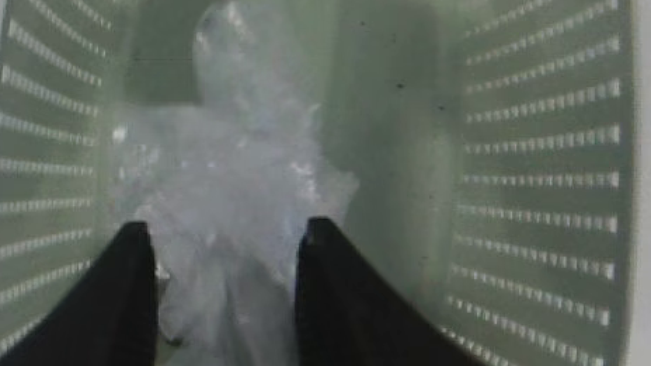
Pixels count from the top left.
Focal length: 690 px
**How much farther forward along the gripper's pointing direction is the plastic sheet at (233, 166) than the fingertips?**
11.8 centimetres.

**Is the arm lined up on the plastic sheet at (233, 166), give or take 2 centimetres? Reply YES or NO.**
NO.

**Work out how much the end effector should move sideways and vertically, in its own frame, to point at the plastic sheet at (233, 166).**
Right: 0.6 centimetres; down: 5.4 centimetres.

